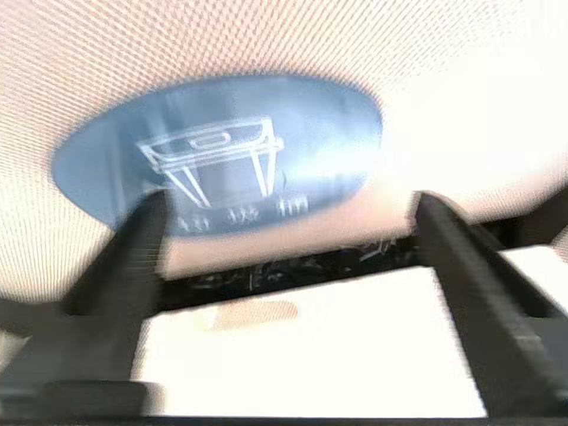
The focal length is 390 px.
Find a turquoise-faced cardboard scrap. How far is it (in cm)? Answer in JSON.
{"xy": [258, 145], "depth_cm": 12.3}
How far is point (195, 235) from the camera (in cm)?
17.0
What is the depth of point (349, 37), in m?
0.094
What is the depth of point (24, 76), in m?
0.086
